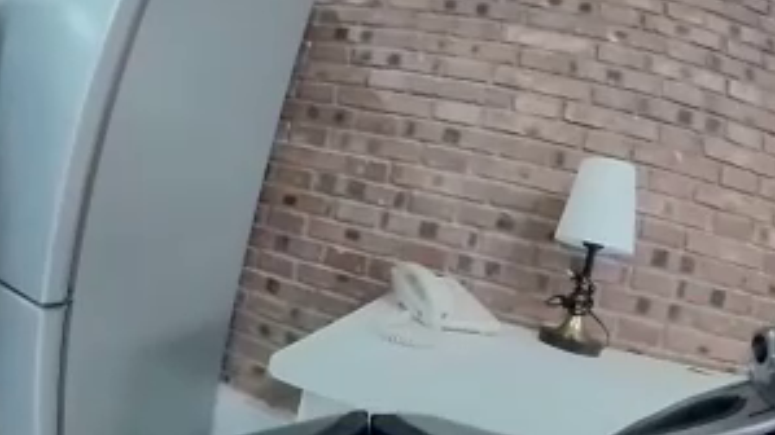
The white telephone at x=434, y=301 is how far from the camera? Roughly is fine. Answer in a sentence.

The distance from the camera to the white telephone at x=434, y=301 comes out to 65 centimeters.

